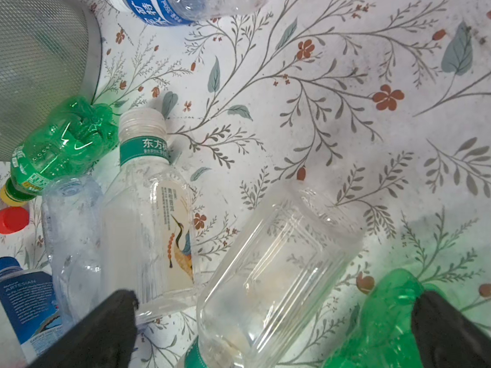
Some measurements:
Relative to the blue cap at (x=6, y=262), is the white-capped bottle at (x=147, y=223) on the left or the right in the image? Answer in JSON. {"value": "right"}
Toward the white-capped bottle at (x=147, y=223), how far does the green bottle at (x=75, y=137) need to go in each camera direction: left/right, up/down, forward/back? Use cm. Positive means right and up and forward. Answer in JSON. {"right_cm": 10.4, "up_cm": -6.2, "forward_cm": -7.2}
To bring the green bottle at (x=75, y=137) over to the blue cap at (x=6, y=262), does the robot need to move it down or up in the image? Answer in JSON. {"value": "down"}
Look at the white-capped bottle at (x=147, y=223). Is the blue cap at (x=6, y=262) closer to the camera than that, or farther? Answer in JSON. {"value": "farther"}
